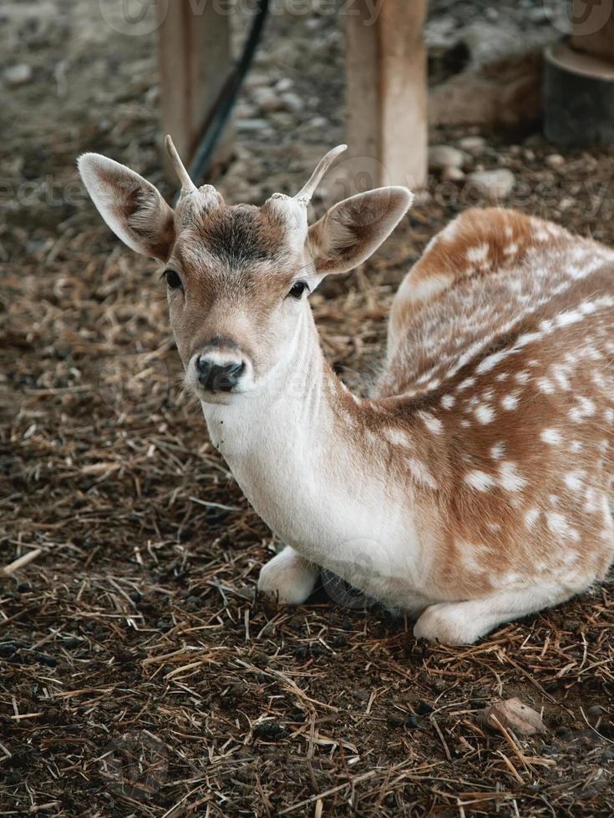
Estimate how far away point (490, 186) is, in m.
5.363
